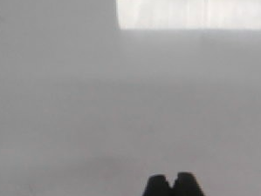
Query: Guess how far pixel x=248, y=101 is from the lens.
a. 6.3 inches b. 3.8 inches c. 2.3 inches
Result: a
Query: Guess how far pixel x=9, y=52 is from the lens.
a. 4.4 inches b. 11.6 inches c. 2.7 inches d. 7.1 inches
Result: d
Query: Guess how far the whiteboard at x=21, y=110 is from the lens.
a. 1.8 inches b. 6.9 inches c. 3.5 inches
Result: b
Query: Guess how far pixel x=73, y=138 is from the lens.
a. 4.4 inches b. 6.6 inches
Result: b
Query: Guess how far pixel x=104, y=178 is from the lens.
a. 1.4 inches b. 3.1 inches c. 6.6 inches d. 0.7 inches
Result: c
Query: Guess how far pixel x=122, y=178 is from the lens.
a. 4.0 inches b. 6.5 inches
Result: b
